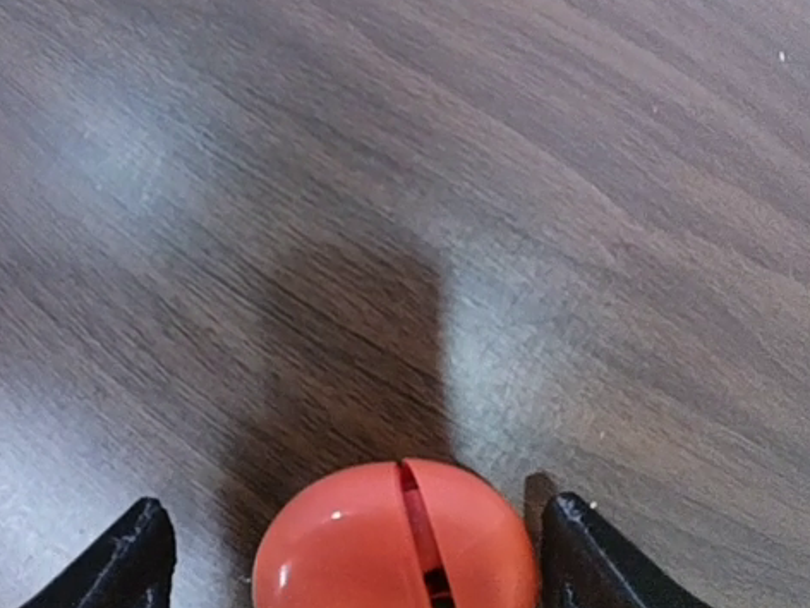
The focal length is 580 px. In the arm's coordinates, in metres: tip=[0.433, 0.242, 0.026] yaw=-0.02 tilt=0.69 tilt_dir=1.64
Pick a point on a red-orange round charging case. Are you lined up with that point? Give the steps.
Red-orange round charging case: pixel (395, 557)
Spot straight below the gripper: (357, 533)
Gap right in the picture: about 0.007 m
Gap up in the picture: about -0.002 m
Picture right, in the arm's axes = (cos(yaw), sin(yaw)) = (cos(-0.02), sin(-0.02)) = (1.000, -0.020)
Picture up, in the arm's axes = (-sin(yaw), cos(yaw)) = (0.020, 1.000)
Move = gap right * picture right + gap up * picture up = 0.007 * (1.000, -0.020) + (-0.002) * (0.020, 1.000) = (0.007, -0.002) m
Goal = tip + move = (0.433, 0.242) + (0.007, -0.002) = (0.440, 0.240) m
Distance to move = sqrt(0.007^2 + (-0.002)^2) = 0.007 m
Lined up (within 0.02 m)? 0.007 < 0.02, so yes
